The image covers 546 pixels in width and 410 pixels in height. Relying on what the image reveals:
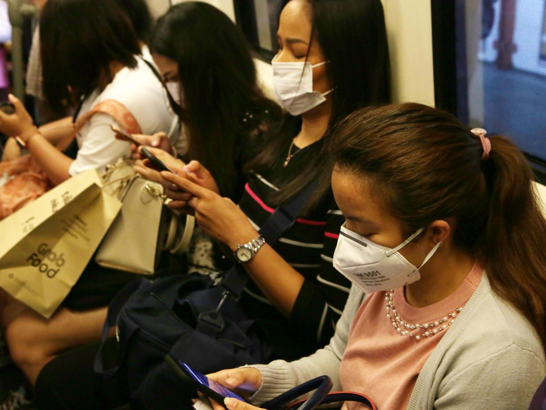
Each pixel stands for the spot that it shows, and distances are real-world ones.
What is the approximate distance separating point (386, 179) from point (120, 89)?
1556 mm

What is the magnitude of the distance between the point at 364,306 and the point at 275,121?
0.99m

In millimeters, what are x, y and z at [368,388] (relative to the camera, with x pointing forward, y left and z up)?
(1340, -207, -396)

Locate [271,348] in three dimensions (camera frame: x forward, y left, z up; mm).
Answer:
(1735, 4, -398)

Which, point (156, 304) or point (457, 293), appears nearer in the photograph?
point (457, 293)

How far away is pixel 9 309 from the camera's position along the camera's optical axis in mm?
2294

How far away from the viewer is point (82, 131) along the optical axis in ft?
8.33

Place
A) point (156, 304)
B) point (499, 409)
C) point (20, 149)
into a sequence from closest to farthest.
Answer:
point (499, 409)
point (156, 304)
point (20, 149)

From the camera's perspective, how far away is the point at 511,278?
3.95 ft

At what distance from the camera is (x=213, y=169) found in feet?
7.27

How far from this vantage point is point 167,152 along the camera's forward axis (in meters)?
2.35

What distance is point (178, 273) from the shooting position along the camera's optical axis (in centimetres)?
211

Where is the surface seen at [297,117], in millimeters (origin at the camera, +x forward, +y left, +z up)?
(2039, -82, 289)

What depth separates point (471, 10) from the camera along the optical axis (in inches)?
69.7

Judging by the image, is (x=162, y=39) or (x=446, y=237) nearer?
(x=446, y=237)

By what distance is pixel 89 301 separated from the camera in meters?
2.14

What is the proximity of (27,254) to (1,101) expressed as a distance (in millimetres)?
3574

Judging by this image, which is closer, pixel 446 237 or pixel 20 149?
pixel 446 237

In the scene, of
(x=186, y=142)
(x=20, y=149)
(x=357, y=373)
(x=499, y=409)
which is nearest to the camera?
(x=499, y=409)

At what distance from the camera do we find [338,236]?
1.61 m

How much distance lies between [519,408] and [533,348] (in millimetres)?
109

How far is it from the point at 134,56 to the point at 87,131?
418mm

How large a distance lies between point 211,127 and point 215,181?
202 millimetres
